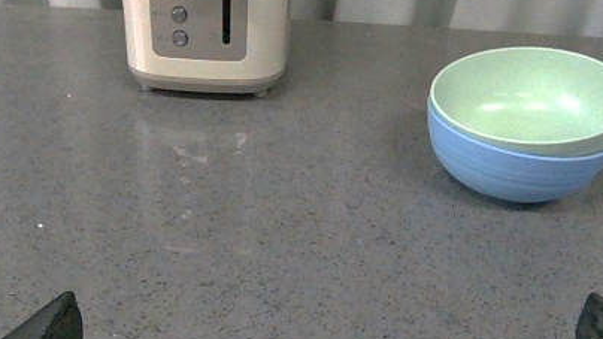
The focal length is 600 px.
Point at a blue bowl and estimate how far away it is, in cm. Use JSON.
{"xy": [505, 173], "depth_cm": 38.8}
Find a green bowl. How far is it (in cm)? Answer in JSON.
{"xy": [529, 99], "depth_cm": 47.4}
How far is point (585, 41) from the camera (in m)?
0.768
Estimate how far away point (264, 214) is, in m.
0.406
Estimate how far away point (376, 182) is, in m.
0.445
